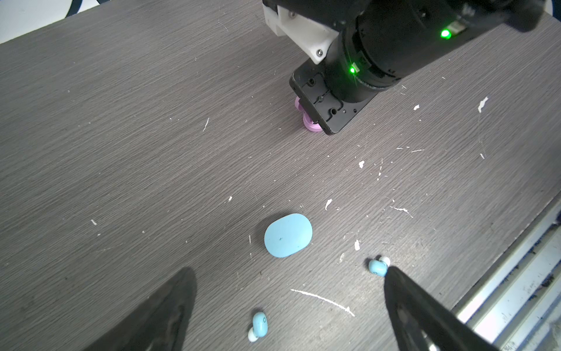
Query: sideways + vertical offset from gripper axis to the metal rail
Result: Right: 28.4 cm, then down: 14.5 cm.
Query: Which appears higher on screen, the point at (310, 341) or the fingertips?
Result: The fingertips.
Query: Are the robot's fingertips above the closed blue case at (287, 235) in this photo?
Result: No.
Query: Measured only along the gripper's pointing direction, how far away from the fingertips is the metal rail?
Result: 9.0 cm.
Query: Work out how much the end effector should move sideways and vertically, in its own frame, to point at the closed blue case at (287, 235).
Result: Right: 0.2 cm, then down: 8.0 cm.
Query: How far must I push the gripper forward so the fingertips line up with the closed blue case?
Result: 10.9 cm.
